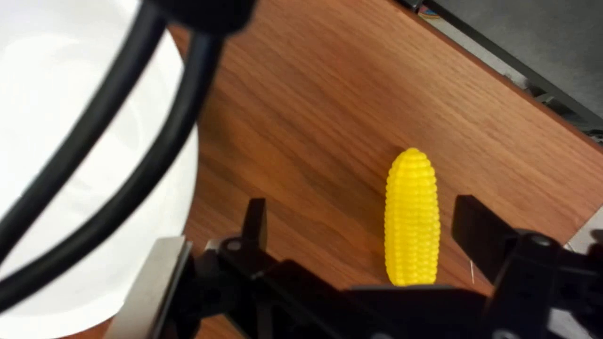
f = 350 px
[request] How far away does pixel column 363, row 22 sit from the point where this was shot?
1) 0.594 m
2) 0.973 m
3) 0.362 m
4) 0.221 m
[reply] 4
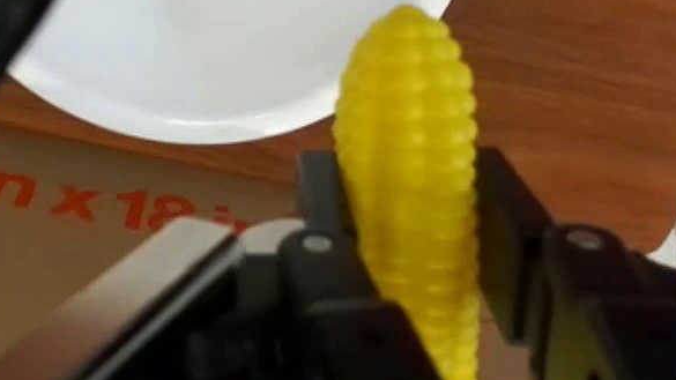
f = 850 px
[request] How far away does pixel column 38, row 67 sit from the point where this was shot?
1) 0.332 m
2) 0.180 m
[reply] 1
